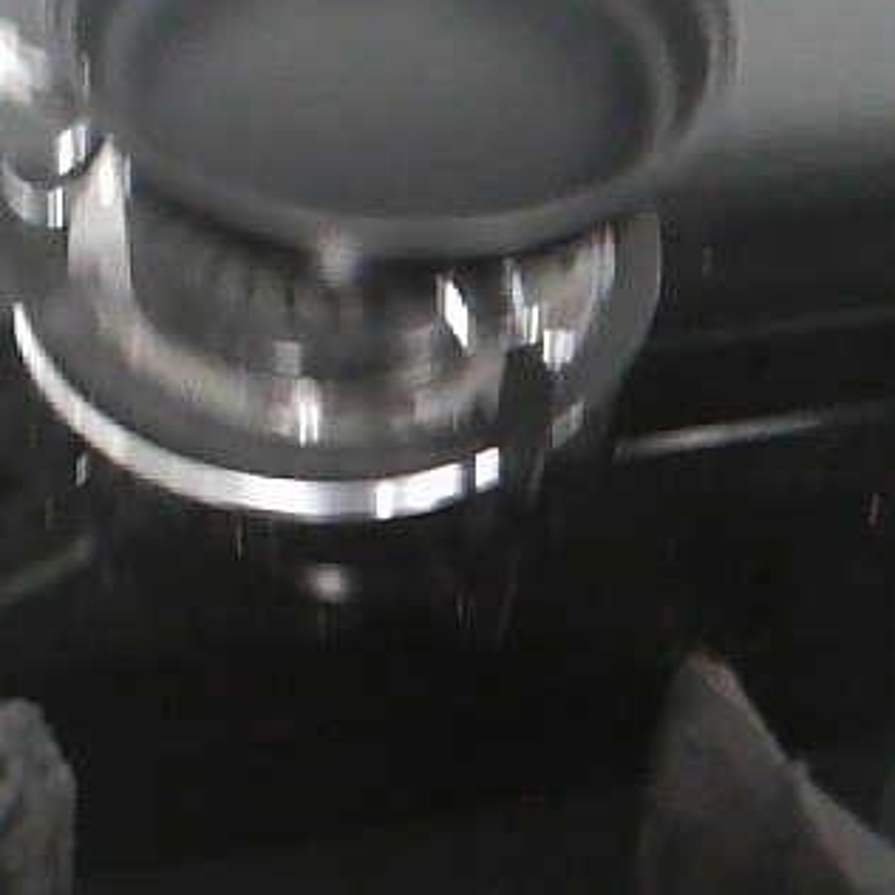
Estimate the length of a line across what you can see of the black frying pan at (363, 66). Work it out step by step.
Physical size ≈ 14.9 cm
Edges: (58, 70), (726, 70)
Size in pixels = 726 - 58 = 668 px
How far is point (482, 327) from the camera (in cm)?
31.3
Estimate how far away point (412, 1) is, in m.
0.37
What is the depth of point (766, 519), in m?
0.35
